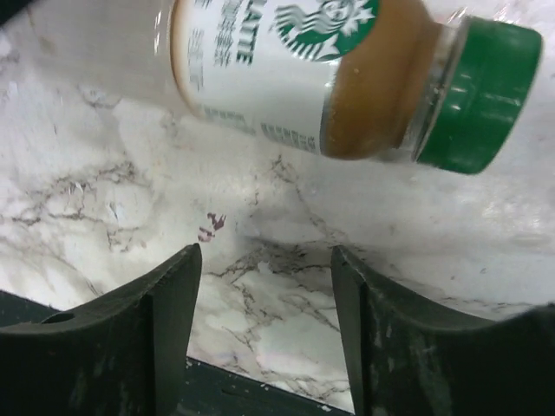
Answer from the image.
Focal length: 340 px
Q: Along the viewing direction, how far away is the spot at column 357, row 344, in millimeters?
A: Somewhere near 108 mm.
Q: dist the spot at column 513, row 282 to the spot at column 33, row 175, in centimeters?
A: Approximately 26.6 cm.
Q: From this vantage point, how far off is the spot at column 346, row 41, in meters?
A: The depth is 0.080 m.
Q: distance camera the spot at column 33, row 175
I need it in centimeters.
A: Around 21.4 cm.
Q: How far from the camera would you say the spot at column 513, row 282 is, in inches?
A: Depth: 5.1 in.
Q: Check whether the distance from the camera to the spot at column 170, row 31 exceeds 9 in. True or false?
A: False.
